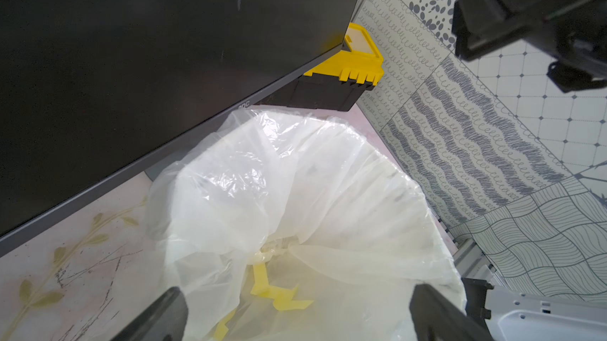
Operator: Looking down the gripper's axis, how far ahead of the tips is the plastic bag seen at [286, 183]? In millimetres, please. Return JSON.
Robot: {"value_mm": 132}
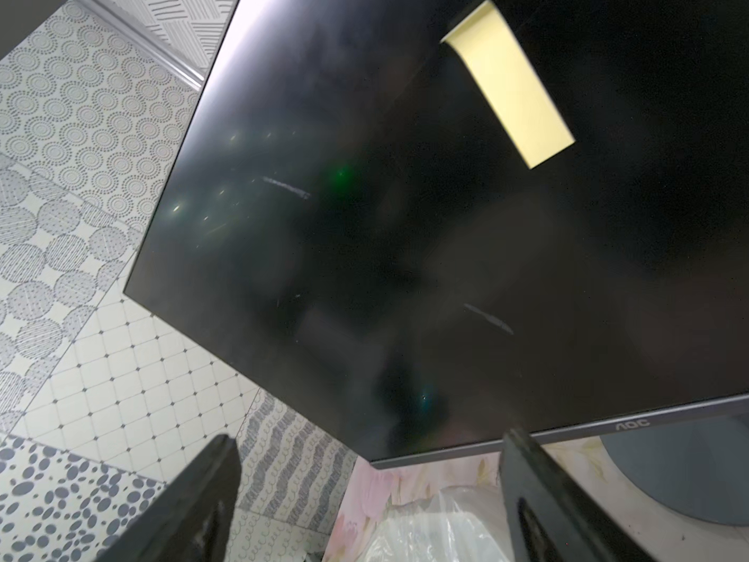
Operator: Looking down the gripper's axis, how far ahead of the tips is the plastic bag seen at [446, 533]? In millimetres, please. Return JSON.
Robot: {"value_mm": 78}
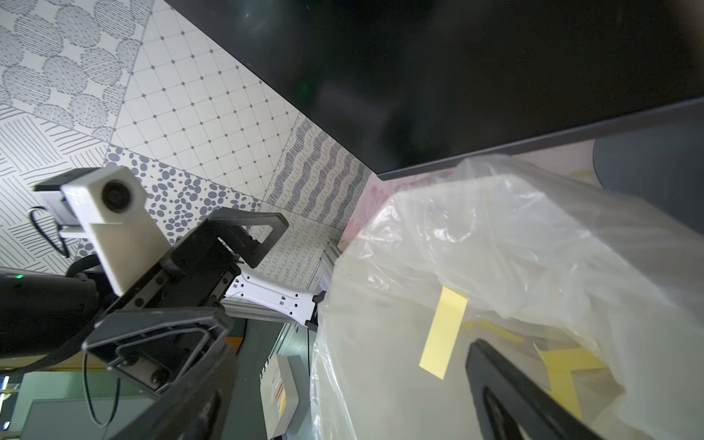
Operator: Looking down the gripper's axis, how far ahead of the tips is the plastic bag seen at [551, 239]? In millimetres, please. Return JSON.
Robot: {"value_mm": 54}
